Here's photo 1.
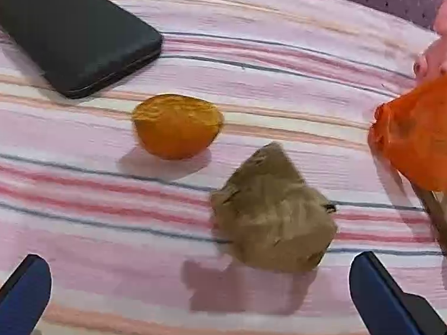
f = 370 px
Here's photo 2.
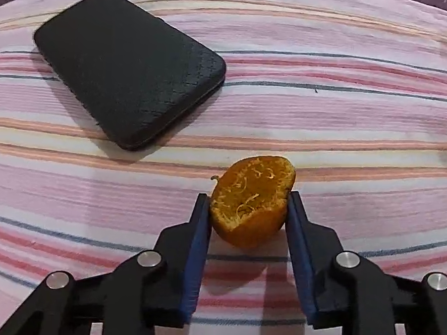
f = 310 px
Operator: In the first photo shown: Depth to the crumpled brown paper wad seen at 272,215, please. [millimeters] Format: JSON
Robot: {"answer_mm": 123}
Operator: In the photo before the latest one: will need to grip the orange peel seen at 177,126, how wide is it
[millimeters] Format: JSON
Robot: {"answer_mm": 43}
